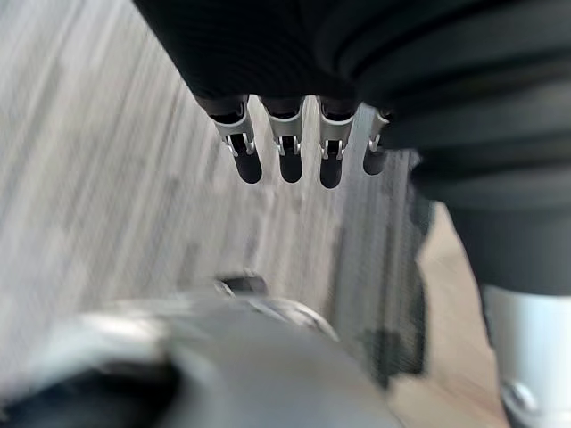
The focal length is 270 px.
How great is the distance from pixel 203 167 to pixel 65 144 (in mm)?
294

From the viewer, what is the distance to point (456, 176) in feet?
0.213

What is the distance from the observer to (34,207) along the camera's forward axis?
56.1 centimetres

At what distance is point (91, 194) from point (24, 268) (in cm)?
19.1

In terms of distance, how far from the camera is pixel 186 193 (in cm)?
68.5

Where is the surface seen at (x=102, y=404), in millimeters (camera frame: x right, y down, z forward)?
(-110, 105, 156)

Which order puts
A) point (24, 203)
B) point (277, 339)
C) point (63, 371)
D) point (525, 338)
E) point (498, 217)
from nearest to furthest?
point (498, 217), point (525, 338), point (63, 371), point (277, 339), point (24, 203)

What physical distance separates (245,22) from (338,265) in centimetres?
85.7

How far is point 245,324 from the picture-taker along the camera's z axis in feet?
0.809

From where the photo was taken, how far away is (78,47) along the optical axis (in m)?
0.642

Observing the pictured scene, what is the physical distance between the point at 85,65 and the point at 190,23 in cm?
80.9

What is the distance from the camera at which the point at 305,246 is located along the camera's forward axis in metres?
0.832

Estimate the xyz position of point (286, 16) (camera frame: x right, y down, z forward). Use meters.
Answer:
(-0.001, -0.048, 0.063)

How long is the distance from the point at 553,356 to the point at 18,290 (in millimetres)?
782

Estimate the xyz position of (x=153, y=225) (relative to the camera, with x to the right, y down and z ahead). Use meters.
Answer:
(-0.333, 0.007, 0.642)

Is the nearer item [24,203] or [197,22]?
[197,22]

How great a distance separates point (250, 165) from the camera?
0.552ft

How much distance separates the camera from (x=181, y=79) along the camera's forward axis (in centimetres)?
72.7

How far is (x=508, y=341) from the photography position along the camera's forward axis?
0.094 m

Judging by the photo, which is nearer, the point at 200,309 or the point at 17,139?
the point at 200,309

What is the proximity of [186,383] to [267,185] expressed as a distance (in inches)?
25.74

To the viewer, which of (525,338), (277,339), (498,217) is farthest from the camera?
(277,339)

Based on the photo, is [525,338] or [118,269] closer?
[525,338]
